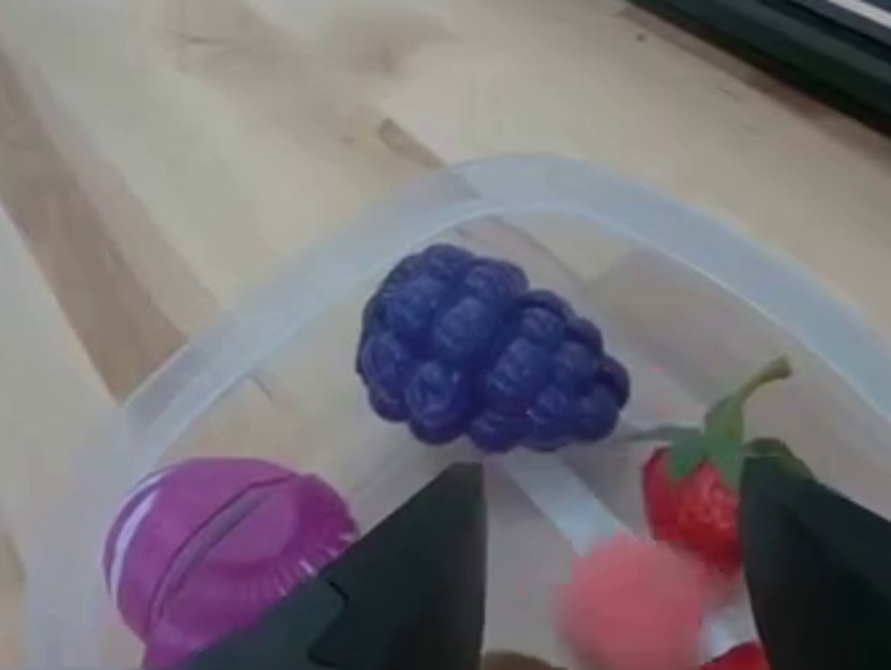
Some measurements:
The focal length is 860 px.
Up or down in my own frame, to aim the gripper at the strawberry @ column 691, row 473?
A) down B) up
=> A) down
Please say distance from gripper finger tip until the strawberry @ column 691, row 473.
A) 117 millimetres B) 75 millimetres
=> B) 75 millimetres
